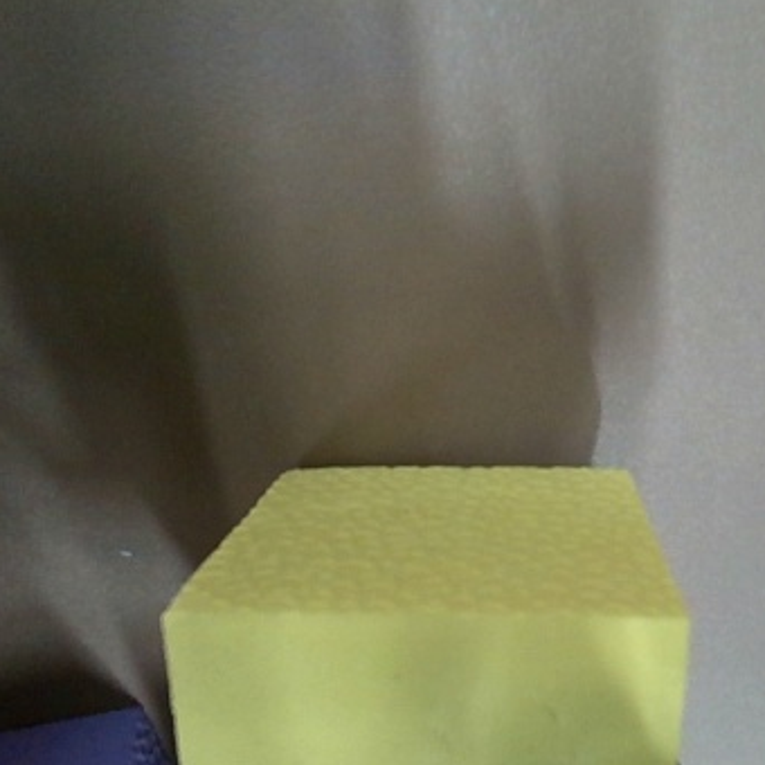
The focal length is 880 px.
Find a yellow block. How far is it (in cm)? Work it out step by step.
Pixel: (428, 660)
Edge pixels: (176, 726), (678, 726)
Size in pixels = 678 - 176 = 502 px
Real size: about 6.0 cm
Distance = focal length * real size / size in pixels = 880 * 6.0 / 502 = 10.5 cm
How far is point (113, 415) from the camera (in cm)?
14.4
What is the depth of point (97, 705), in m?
0.179
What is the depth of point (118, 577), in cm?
16.2
